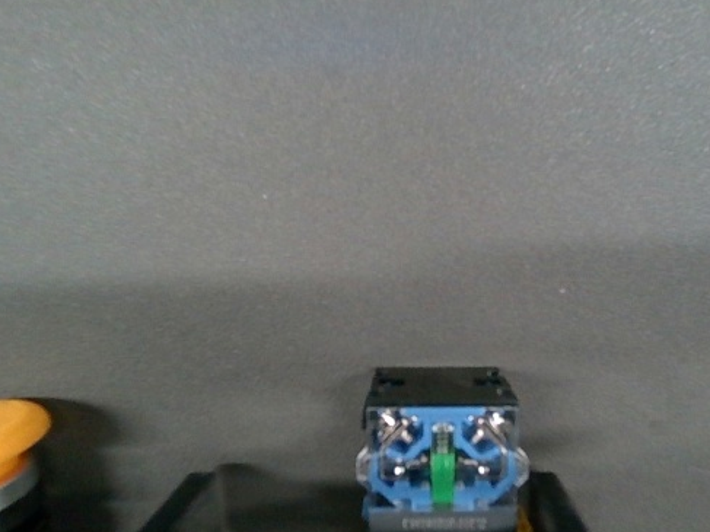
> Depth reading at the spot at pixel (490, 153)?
From the lens, the spot at pixel (490, 153) is about 5.4in away.
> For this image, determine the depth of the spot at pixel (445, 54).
Seen from the camera, the spot at pixel (445, 54) lies at a depth of 5.3in.
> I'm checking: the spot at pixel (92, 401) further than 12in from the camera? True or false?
False.
